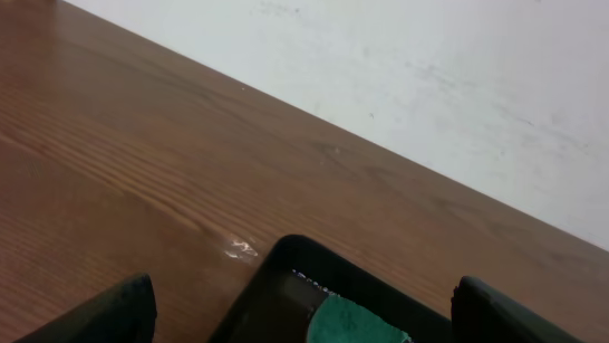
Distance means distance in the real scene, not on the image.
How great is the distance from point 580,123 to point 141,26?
0.69m

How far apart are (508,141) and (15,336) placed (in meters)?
0.61

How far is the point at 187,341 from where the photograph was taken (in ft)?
0.79

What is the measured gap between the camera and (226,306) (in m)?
0.27

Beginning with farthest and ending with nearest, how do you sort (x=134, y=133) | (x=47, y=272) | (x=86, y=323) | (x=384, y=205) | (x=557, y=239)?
(x=557, y=239), (x=384, y=205), (x=134, y=133), (x=47, y=272), (x=86, y=323)

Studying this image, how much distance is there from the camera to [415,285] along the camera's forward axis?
0.37 metres

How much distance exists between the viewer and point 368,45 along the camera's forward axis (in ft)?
1.73

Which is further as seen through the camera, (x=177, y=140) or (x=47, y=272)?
(x=177, y=140)

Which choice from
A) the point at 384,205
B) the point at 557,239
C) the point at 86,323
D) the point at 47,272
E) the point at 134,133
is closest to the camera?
the point at 86,323

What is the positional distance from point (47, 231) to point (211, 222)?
0.12 metres

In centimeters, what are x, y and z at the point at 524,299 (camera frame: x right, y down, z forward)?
(25.6, 14.9, 41.8)

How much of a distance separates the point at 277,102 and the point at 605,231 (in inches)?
23.20

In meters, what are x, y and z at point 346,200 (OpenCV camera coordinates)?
(0.051, 0.035, 0.443)

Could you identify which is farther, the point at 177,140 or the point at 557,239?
the point at 557,239

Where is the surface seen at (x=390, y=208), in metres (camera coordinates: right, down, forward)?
(0.111, 0.047, 0.468)

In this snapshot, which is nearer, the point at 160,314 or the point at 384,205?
the point at 160,314

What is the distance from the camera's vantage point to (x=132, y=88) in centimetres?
46.4

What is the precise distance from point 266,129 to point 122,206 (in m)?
0.24

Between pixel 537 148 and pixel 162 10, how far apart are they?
0.62 m

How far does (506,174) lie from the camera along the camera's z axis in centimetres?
58.5

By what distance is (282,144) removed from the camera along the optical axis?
49.3 centimetres

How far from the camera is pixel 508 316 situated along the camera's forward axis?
7.2 centimetres

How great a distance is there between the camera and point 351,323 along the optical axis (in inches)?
10.30
